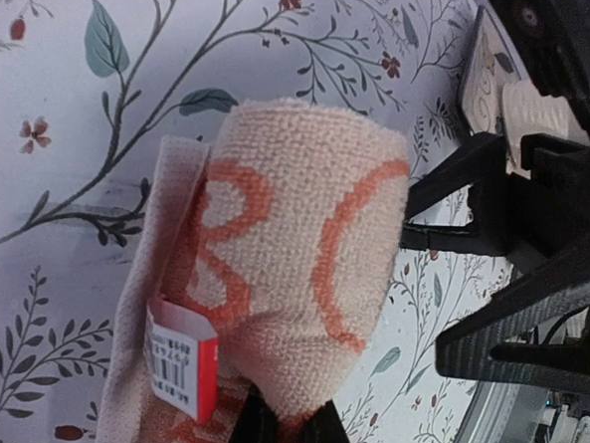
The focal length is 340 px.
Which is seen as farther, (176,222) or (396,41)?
(396,41)

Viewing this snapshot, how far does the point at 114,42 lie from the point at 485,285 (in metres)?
0.298

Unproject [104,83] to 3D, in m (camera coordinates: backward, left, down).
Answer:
(-0.090, 0.060, -0.044)

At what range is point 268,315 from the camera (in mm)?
69

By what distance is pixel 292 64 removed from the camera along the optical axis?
0.447 feet

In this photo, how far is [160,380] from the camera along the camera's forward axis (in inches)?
2.89

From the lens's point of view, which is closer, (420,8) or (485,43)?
(420,8)

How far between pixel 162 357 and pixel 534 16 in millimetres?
153

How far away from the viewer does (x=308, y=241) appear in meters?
0.068

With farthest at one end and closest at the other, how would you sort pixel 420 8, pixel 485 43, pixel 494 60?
1. pixel 494 60
2. pixel 485 43
3. pixel 420 8

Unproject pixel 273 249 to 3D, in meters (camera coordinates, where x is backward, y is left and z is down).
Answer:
(-0.068, 0.004, 0.006)

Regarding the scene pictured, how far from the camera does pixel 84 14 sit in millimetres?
84

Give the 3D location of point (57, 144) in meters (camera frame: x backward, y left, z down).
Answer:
(-0.082, 0.070, -0.023)

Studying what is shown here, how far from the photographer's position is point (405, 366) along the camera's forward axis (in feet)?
0.590

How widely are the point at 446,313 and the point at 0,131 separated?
25.0 centimetres

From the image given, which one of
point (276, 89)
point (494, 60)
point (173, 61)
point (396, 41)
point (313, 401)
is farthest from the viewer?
point (494, 60)

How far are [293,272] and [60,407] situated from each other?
87 mm

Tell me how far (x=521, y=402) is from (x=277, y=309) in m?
0.528

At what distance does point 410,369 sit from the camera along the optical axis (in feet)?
0.603

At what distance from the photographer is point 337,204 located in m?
0.069

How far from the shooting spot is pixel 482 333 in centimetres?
7.4

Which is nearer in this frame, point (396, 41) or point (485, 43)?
point (396, 41)

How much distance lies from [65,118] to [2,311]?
0.197 ft
